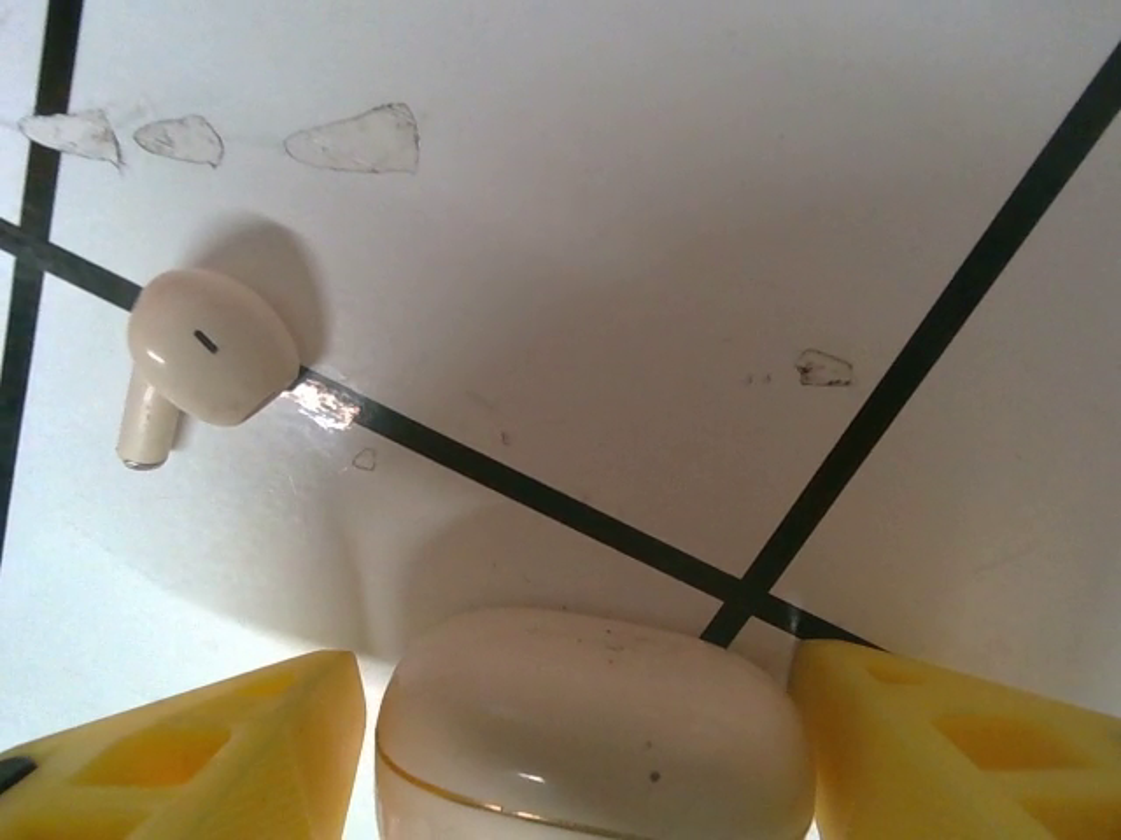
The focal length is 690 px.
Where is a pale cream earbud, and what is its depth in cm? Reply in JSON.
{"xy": [212, 349], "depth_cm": 7.5}
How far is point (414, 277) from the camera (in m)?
0.08
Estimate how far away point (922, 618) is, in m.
0.09
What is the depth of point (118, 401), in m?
0.09
